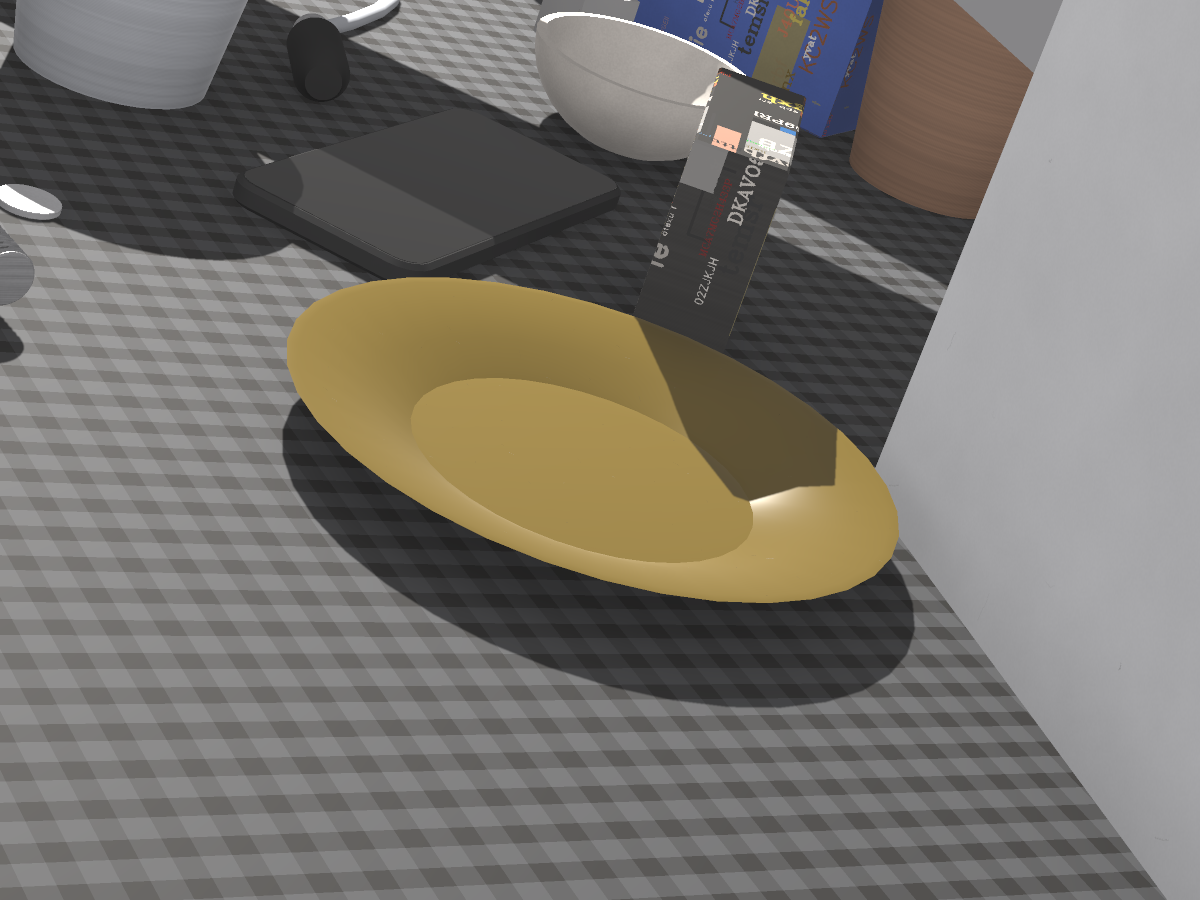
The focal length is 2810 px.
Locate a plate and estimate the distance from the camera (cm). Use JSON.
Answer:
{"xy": [592, 440], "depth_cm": 75.8}

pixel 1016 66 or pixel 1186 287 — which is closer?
pixel 1186 287

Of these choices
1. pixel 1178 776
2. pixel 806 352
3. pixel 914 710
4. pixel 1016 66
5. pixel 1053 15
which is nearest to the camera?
pixel 1178 776

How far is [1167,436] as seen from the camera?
0.667 metres

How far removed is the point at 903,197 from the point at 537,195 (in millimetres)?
193

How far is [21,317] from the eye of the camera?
725 millimetres

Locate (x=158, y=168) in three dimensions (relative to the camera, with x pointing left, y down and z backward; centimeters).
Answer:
(13.2, -8.4, -84.3)

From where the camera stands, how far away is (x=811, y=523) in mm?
739

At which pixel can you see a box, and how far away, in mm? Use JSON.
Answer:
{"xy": [722, 209], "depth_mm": 798}

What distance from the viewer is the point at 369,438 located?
0.697 meters

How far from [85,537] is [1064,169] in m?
0.268

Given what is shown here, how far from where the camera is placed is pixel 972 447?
746 millimetres

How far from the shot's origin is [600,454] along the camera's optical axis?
752 millimetres

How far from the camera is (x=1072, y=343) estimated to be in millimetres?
709

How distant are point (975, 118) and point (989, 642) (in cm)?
34.0

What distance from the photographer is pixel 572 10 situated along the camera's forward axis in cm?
106.4

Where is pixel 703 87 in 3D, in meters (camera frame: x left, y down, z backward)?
(-0.038, -0.132, -1.021)

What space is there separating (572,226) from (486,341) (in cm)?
13.7

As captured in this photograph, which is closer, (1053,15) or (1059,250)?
(1059,250)
